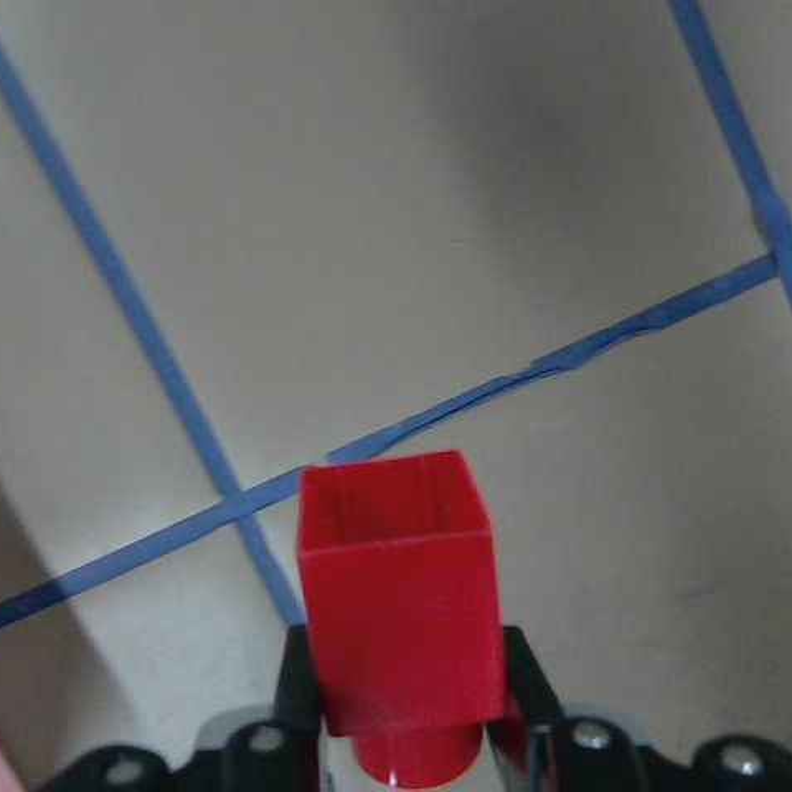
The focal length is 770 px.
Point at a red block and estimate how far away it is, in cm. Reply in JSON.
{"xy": [401, 688], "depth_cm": 12.6}
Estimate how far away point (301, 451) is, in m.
0.305
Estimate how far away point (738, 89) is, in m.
0.284
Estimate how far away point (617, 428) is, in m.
0.303
